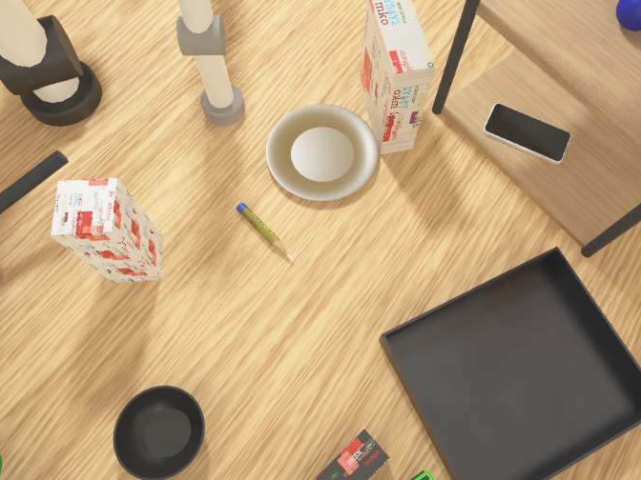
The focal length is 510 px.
### Could you work out the distance between the plate at (322, 152) and the bowl at (158, 432)? Use mm.
Approx. 492mm.

### Could you work out the distance between the tray at (520, 374) and the box at (107, 230)? Use mm.
Approx. 588mm.

### Could you work out the distance between the surface at (569, 273) and the surface at (219, 391)? Use mm.
Approx. 541mm.

### Could you work out the distance between the surface at (93, 127) and the surface at (142, 337)? Use mm.
Approx. 382mm.

### Could you work out the distance between the surface at (547, 322) and the surface at (353, 435)? Use mm.
Approx. 334mm.

